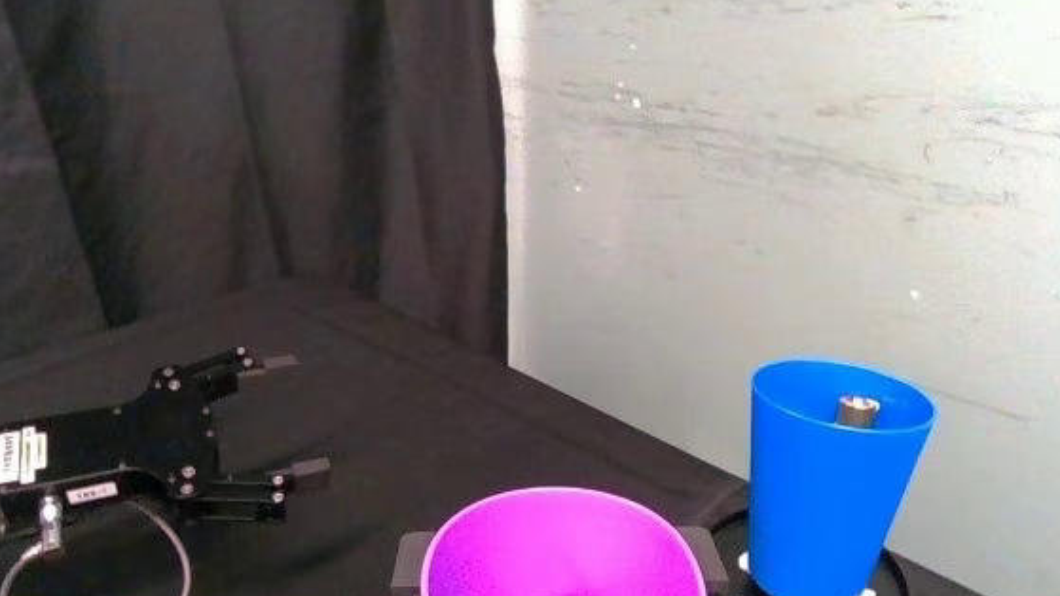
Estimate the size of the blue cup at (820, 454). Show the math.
Actual size ~ 9.5 cm
Endpoints: (766, 591), (856, 367)
Size in pixels = sqrt((856 - 766)**2 + (591 - 367)**2) = 241 px
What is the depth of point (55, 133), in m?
0.693
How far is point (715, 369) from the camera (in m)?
0.872
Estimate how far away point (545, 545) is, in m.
0.164
